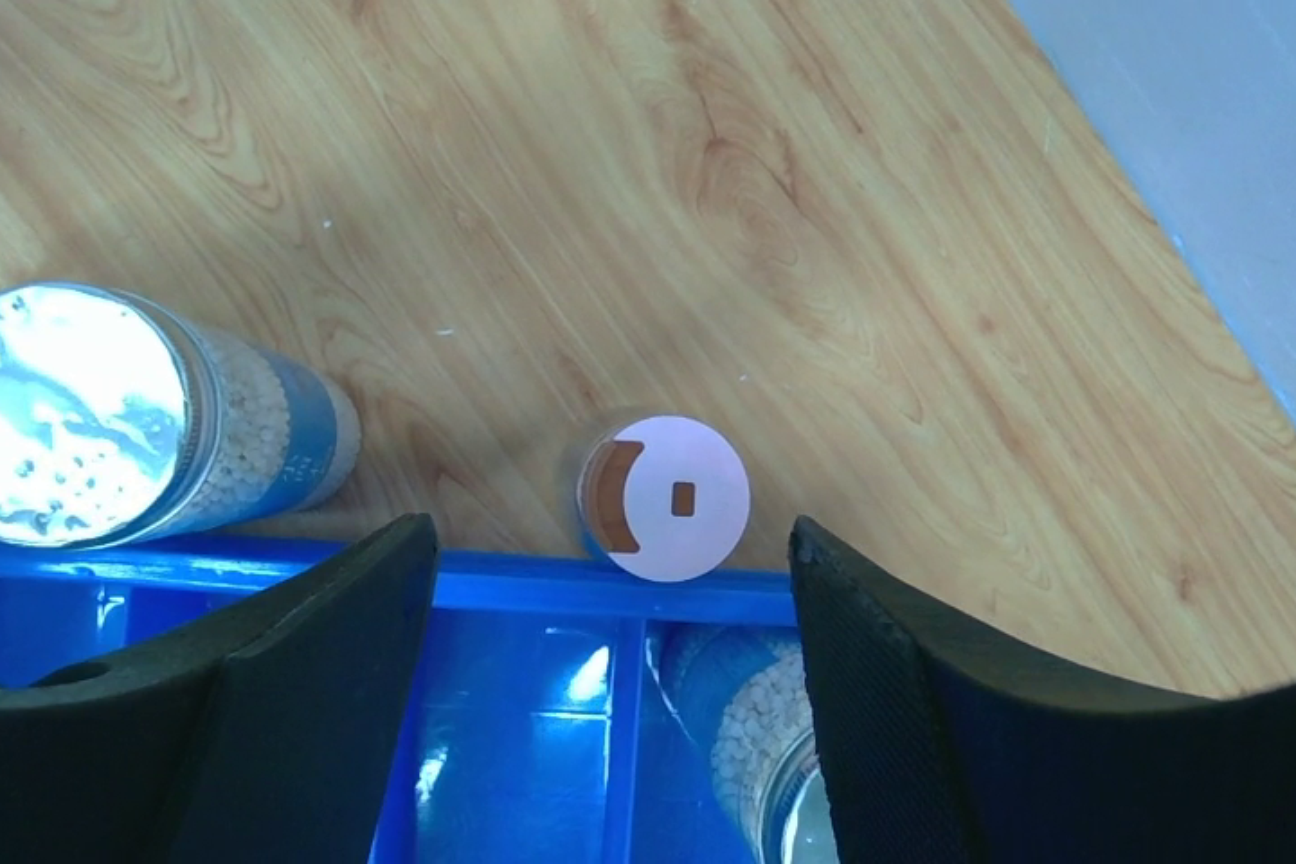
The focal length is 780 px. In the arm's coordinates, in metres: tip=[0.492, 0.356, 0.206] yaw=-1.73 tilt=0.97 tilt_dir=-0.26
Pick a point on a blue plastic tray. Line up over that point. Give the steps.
Blue plastic tray: at (549, 773)
Where the gripper would land: (580, 519)
Offset right in the image ≈ -0.006 m
Offset up in the image ≈ -0.104 m
Image right, in the arm's axes = (cos(yaw), sin(yaw)) = (cos(-1.73), sin(-1.73)) = (-0.159, -0.987)
Image up, in the arm's axes = (-sin(yaw), cos(yaw)) = (0.987, -0.159)
Move = offset right × image right + offset up × image up = -0.006 × (-0.159, -0.987) + (-0.104) × (0.987, -0.159) = (-0.102, 0.022) m
Target = tip + move = (0.492, 0.356) + (-0.102, 0.022) = (0.390, 0.378) m
Length of the move = √((-0.102)² + 0.022²) = 0.104 m
Lined up before the move (within 0.02 m)? 0.104 ≥ 0.02, so no
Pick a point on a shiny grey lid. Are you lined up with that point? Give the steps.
Shiny grey lid: at (45, 414)
Where the gripper would land: (580, 519)
Offset right in the image ≈ -0.115 m
Offset up in the image ≈ 0.022 m
Image right, in the arm's axes = (cos(yaw), sin(yaw)) = (cos(-1.73), sin(-1.73)) = (-0.159, -0.987)
Image up, in the arm's axes = (-sin(yaw), cos(yaw)) = (0.987, -0.159)
Move = offset right × image right + offset up × image up = -0.115 × (-0.159, -0.987) + 0.022 × (0.987, -0.159) = (0.040, 0.110) m
Target = tip + move = (0.492, 0.356) + (0.040, 0.110) = (0.532, 0.466) m
Length of the move = √(0.040² + 0.110²) = 0.117 m
Lined up (within 0.02 m)? 0.117 ≥ 0.02, so no
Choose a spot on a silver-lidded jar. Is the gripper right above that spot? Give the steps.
Silver-lidded jar: at (110, 427)
Where the gripper would land: (580, 519)
Offset right in the image ≈ -0.101 m
Offset up in the image ≈ 0.020 m
Image right, in the arm's axes = (cos(yaw), sin(yaw)) = (cos(-1.73), sin(-1.73)) = (-0.159, -0.987)
Image up, in the arm's axes = (-sin(yaw), cos(yaw)) = (0.987, -0.159)
Move = offset right × image right + offset up × image up = -0.101 × (-0.159, -0.987) + 0.020 × (0.987, -0.159) = (0.036, 0.097) m
Target = tip + move = (0.492, 0.356) + (0.036, 0.097) = (0.528, 0.453) m
Length of the move = √(0.036² + 0.097²) = 0.103 m
Lined up (within 0.02 m)? 0.103 ≥ 0.02, so no
